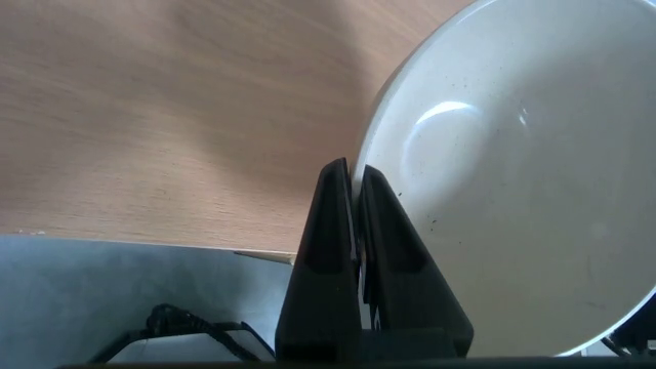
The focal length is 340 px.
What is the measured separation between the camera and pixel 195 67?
189 millimetres

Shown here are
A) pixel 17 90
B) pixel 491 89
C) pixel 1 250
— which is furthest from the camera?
pixel 1 250

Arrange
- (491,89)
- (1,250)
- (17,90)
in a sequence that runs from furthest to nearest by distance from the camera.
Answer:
(1,250) → (491,89) → (17,90)

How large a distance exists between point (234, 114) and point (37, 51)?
3.61 inches

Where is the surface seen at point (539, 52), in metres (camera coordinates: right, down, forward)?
(0.106, -0.068, 0.165)

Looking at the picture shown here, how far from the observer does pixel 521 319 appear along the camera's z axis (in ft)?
0.567

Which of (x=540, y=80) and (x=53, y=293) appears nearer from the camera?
(x=540, y=80)

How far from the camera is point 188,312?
2.959ft

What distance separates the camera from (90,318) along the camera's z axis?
770 millimetres

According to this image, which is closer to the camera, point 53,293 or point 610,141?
point 610,141

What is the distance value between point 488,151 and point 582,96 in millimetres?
52

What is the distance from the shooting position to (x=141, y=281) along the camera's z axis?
2.750 ft

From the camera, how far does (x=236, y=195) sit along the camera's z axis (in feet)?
0.628

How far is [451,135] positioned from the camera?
0.192 meters

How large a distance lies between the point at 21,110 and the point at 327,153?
163 mm

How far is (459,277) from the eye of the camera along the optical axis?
0.186 m

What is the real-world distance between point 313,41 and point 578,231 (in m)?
0.210

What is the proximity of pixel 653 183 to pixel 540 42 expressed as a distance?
90mm

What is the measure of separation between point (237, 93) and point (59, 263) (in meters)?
0.801

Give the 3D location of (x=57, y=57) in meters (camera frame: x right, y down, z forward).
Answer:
(-0.123, -0.060, 0.151)

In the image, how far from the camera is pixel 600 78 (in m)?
0.164

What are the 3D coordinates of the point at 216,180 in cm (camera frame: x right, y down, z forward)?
(-6.2, -0.4, 18.6)
